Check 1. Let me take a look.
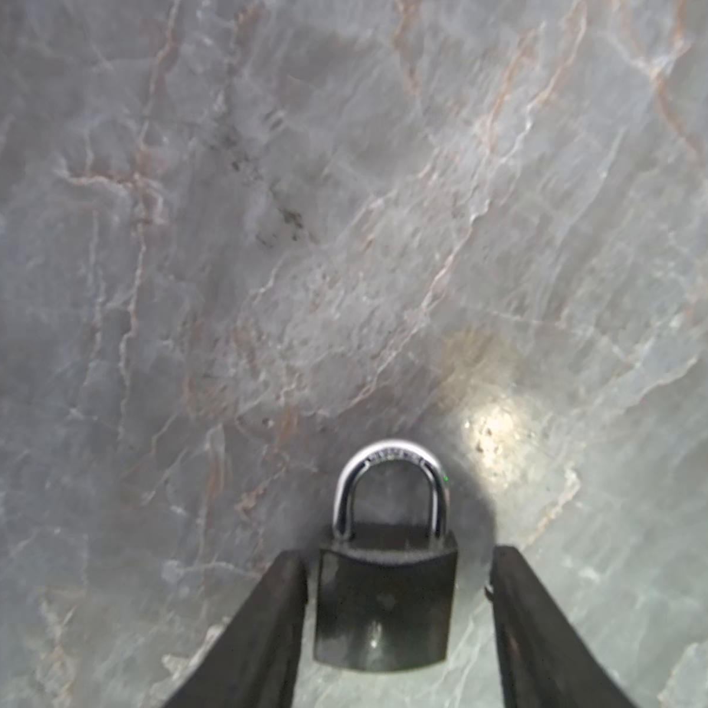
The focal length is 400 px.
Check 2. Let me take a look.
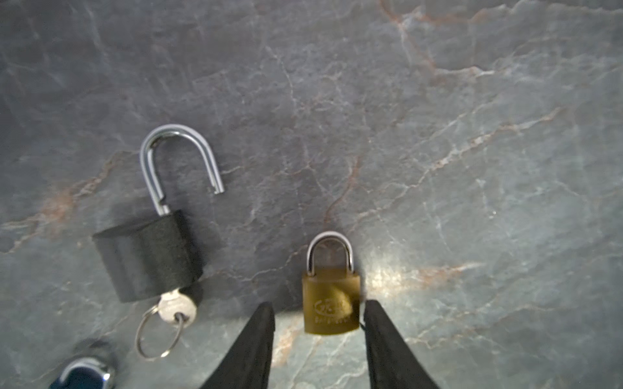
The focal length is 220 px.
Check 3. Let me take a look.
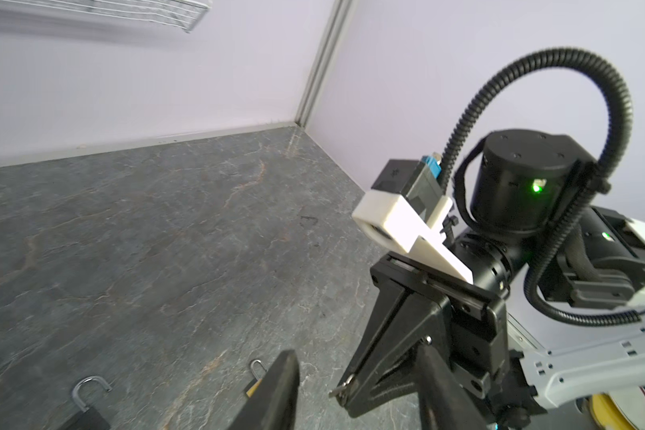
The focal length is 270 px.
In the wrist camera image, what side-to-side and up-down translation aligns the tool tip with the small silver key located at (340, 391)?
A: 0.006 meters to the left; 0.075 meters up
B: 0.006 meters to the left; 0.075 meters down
B

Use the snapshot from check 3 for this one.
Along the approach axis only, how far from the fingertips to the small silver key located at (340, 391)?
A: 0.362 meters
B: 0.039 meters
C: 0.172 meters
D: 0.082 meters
B

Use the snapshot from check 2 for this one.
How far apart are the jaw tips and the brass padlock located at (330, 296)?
0.013 meters

